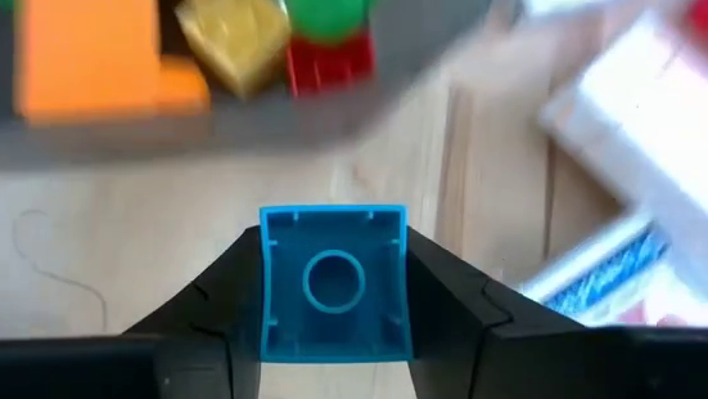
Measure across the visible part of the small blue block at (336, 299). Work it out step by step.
Real size ≈ 3.5 cm
Endpoints: (336, 206), (336, 362)
Size in the image = 362 - 206 = 156 px
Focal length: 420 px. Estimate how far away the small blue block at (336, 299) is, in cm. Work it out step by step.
Distance from the camera = focal length · real size / size in the image = 420 · 3.5 / 156 = 9.4 cm
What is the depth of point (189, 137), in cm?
17.4
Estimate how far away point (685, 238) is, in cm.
15.1
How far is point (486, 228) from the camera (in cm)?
17.9
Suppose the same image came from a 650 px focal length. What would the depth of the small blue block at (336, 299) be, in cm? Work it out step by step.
Distance from the camera = focal length · real size / size in the image = 650 · 3.5 / 156 = 14.6 cm
